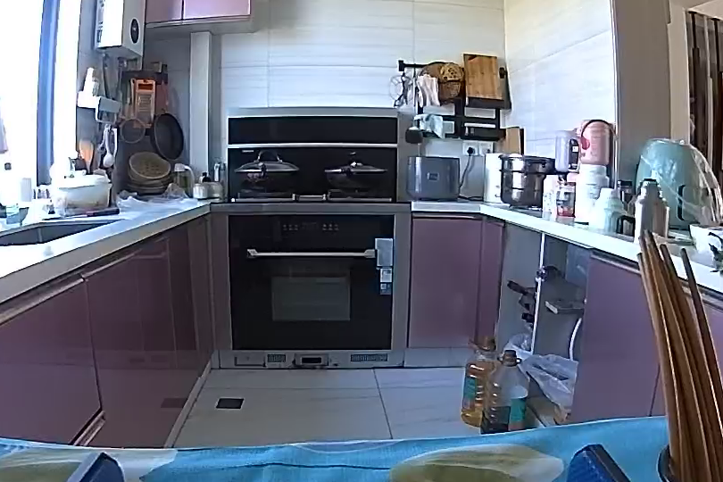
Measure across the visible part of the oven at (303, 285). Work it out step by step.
Real size ≈ 82.7 cm
Opposite edges: (227, 285), (407, 286)
Apparent size = √((407 − 227)² + (286 − 285)²) = 180 px
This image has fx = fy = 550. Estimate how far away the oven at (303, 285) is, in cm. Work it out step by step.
Depth = focal length × real size ÷ apparent size = 550 × 82.7 ÷ 180 = 252.7 cm
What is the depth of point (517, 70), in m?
2.70
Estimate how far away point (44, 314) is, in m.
0.88
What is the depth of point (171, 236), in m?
1.91
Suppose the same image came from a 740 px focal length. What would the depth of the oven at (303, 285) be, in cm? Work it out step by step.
Depth = focal length × real size ÷ apparent size = 740 × 82.7 ÷ 180 = 340.0 cm
